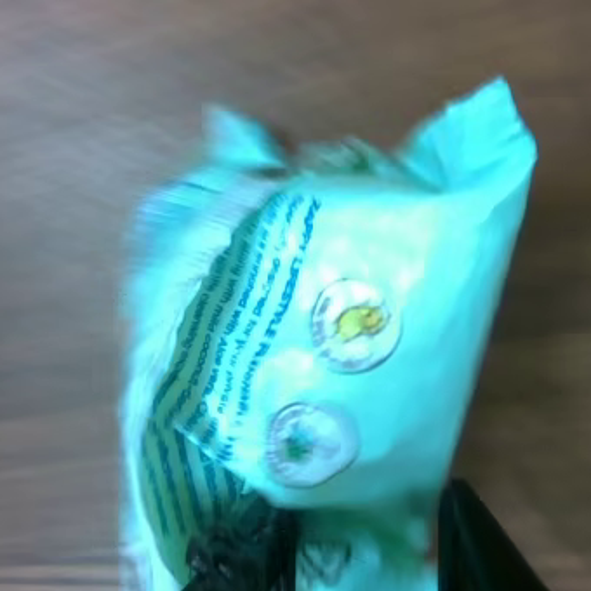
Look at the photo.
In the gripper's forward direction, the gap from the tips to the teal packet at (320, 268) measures 7 mm.
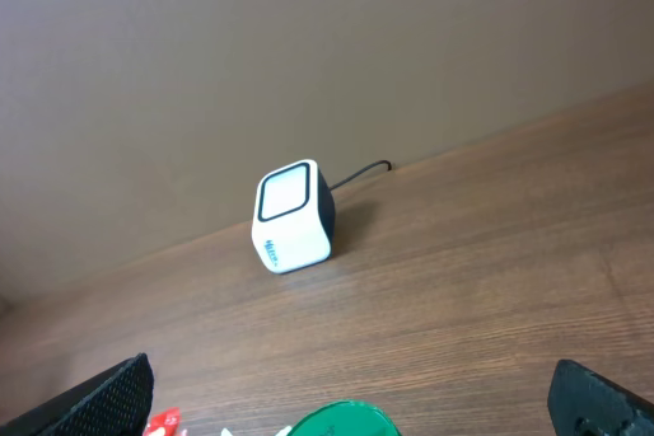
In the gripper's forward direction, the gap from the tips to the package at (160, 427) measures 142 mm.
